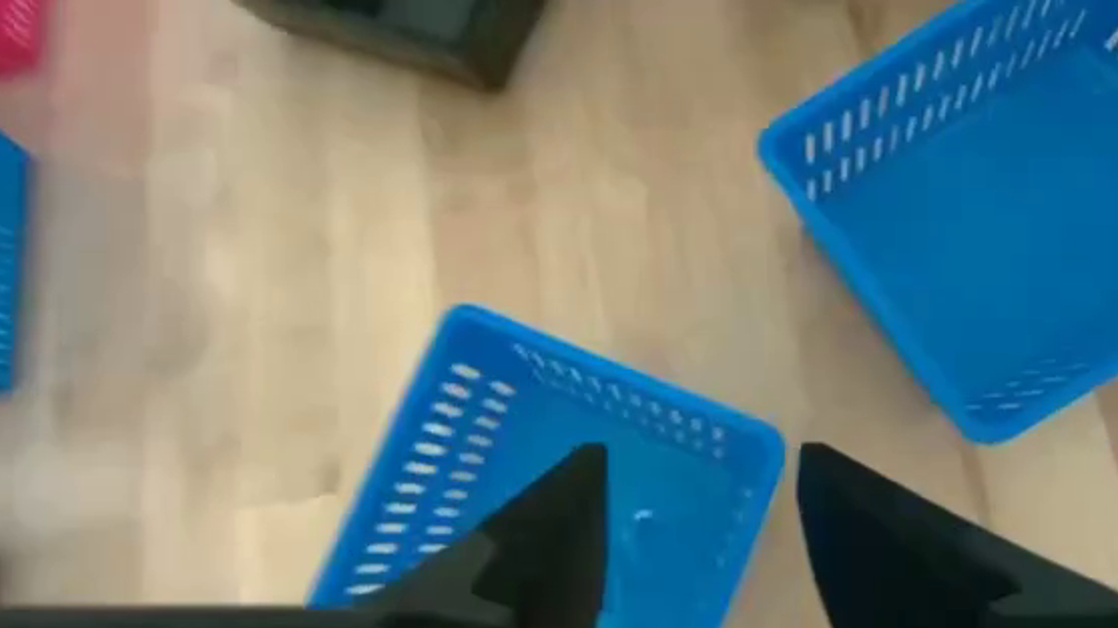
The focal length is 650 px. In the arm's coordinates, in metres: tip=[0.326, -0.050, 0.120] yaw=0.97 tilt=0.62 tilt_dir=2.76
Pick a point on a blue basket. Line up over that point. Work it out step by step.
Blue basket: pixel (1030, 171)
Where the gripper would land: (729, 511)
Offset right in the image ≈ 0.114 m
Offset up in the image ≈ 0.119 m
Image right, in the arm's axes = (cos(yaw), sin(yaw)) = (cos(0.97), sin(0.97)) = (0.565, 0.825)
Image up, in the arm's axes = (-sin(yaw), cos(yaw)) = (-0.825, 0.565)
Move = offset right · image right + offset up · image up = 0.114 · (0.565, 0.825) + 0.119 · (-0.825, 0.565) = (-0.034, 0.161) m
Goal = tip + move = (0.326, -0.050) + (-0.034, 0.161) = (0.292, 0.111) m
Length of the move = √((-0.034)² + 0.161²) = 0.165 m
Lined up before moving (within 0.02 m)? 0.165 ≥ 0.02, so no
